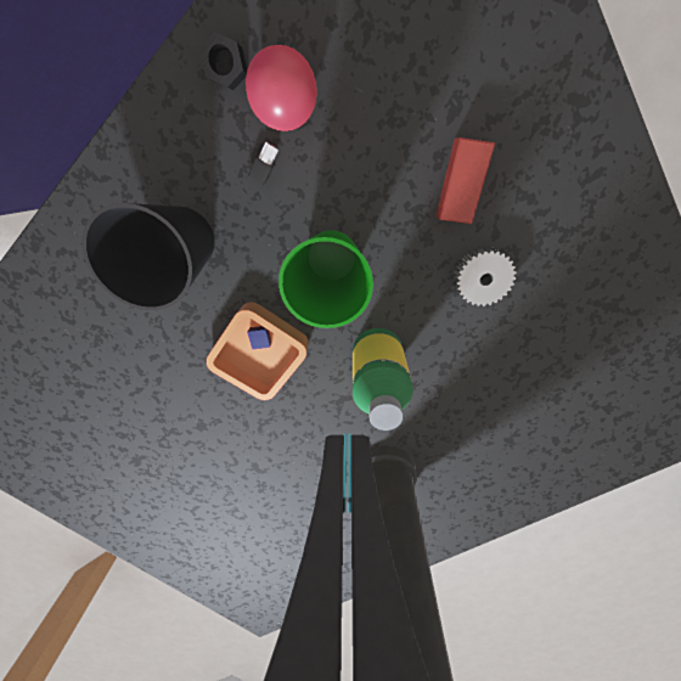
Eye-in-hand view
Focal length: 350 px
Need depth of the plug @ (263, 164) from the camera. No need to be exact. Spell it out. thirty-three centimetres
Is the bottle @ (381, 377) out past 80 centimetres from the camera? no
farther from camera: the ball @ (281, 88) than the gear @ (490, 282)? no
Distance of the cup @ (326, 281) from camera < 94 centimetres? yes
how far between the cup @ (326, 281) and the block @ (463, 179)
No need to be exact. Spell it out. sixteen centimetres
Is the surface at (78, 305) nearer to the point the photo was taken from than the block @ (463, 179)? no
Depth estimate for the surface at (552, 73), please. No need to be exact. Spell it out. thirty centimetres
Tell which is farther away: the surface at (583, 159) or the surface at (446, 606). the surface at (446, 606)
